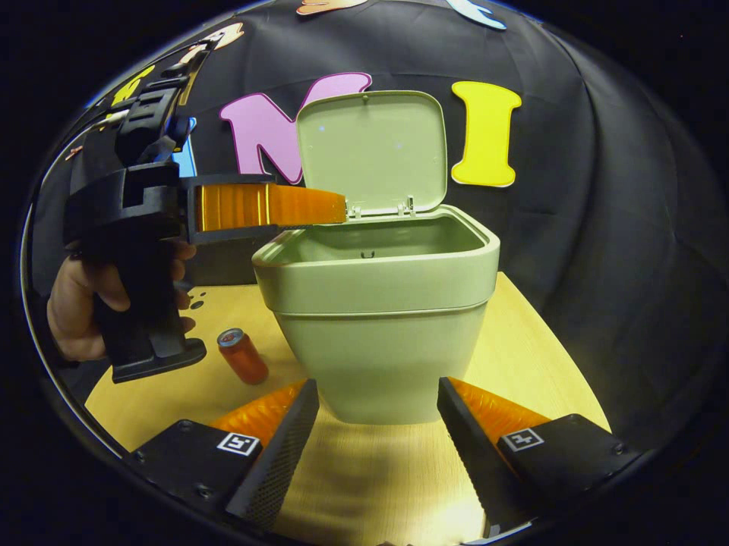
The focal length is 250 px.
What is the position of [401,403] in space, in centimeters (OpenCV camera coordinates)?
(4.0, 16.5, 23.4)

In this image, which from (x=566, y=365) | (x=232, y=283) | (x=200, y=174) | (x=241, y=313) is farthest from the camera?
(x=232, y=283)

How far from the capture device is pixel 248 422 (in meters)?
0.080

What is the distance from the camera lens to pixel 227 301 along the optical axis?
26.75 inches

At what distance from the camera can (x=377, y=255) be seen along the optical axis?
0.363 meters

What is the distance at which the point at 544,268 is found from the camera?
0.587 meters

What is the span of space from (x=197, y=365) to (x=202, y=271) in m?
0.429

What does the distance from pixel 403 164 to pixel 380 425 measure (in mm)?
392

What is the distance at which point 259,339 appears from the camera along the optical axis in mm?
500

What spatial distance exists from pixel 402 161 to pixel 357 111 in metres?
0.096

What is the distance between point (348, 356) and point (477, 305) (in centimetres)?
11.5

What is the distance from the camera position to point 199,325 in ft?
1.847

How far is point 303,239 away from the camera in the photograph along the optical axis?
289 mm

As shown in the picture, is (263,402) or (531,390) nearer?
(263,402)

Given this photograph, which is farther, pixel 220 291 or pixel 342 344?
pixel 220 291

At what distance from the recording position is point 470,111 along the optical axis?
0.351 meters

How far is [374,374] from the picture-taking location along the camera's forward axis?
207 mm

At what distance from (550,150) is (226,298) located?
3.357 ft

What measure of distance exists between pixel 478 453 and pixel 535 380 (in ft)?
1.120

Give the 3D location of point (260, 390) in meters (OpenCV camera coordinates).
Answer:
(-0.186, 0.232, 0.357)

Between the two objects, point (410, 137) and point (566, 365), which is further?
point (566, 365)

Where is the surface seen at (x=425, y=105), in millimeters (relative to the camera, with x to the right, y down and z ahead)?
(72, -238, 227)

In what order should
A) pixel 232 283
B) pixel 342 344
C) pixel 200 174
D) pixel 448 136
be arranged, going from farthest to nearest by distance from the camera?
pixel 232 283 → pixel 200 174 → pixel 448 136 → pixel 342 344
